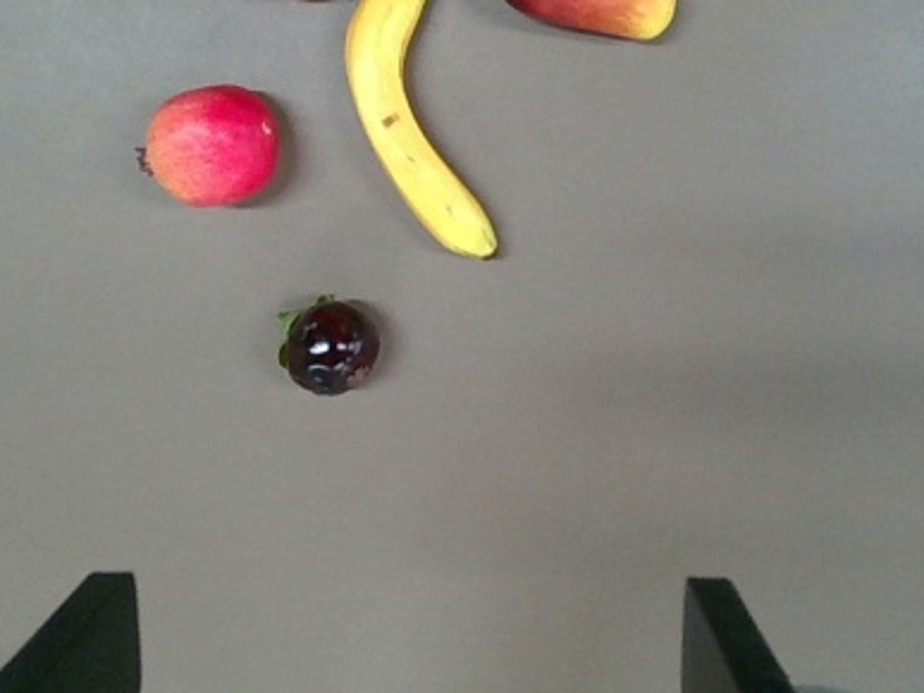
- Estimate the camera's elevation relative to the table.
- 60.7 cm.
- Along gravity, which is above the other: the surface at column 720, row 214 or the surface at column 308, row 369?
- The surface at column 308, row 369.
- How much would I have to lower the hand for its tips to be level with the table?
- 45.6 cm.
